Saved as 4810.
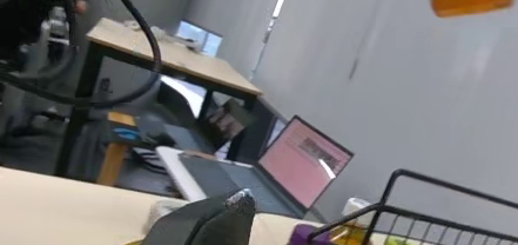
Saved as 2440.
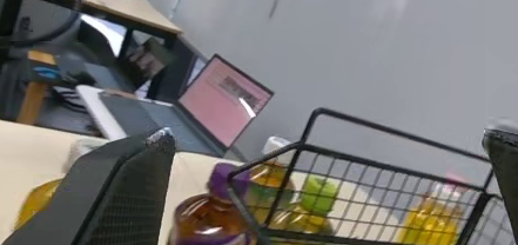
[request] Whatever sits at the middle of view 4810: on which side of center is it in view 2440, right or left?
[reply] Left.
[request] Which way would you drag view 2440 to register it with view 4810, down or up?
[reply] Down.
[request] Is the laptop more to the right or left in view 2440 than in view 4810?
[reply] Left.
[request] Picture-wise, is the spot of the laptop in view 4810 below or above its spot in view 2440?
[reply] Below.
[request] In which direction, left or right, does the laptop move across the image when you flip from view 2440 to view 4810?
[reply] Right.
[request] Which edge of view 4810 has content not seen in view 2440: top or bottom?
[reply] Top.
